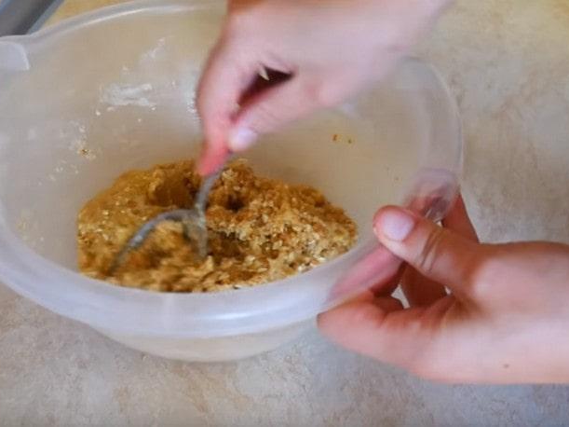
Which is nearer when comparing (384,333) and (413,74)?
(384,333)

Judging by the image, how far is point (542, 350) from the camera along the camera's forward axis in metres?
0.41

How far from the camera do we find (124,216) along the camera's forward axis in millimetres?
545

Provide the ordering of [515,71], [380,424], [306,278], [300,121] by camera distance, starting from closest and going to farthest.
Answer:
[306,278] → [380,424] → [300,121] → [515,71]

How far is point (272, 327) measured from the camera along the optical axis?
16.2 inches

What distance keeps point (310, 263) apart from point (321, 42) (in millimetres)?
170

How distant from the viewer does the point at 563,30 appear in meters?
0.77

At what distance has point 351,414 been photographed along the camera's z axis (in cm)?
50

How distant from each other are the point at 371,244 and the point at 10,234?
0.61 feet

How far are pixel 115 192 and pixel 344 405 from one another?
0.71 ft

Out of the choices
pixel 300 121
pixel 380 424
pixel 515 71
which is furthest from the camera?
pixel 515 71

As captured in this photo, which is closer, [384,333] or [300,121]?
[384,333]

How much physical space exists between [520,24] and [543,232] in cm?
25

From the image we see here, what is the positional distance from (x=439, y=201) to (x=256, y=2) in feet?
0.49

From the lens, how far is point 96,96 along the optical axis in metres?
0.60

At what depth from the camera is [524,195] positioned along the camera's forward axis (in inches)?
24.8

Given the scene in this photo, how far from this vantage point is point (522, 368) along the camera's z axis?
418 mm

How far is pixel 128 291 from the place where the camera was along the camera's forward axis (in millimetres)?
402

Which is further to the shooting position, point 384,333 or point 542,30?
point 542,30

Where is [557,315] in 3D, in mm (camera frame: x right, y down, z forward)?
(131, 49, 399)

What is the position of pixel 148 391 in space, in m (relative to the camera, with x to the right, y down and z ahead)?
(-0.08, 0.11, 0.50)

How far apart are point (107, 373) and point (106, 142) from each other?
19 centimetres

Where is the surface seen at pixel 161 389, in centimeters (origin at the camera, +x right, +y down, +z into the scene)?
(-8, 11, 51)
